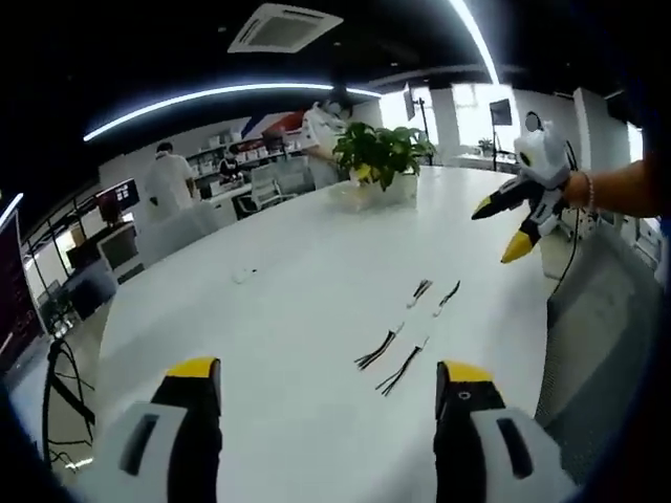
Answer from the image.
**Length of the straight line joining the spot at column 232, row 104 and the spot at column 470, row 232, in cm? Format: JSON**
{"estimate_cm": 595.5}

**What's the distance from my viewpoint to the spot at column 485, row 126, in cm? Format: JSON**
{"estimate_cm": 305.4}

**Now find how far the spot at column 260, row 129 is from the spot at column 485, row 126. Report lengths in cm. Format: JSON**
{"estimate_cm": 551.6}

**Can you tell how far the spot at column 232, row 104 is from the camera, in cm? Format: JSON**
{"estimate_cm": 407.1}

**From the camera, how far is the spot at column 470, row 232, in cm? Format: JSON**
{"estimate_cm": 49.8}

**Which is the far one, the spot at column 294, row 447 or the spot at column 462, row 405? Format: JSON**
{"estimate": "spot at column 294, row 447"}

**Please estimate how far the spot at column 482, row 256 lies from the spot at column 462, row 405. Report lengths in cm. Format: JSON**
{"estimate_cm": 43.1}

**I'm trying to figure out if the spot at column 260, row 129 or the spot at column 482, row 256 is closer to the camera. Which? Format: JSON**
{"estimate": "spot at column 482, row 256"}

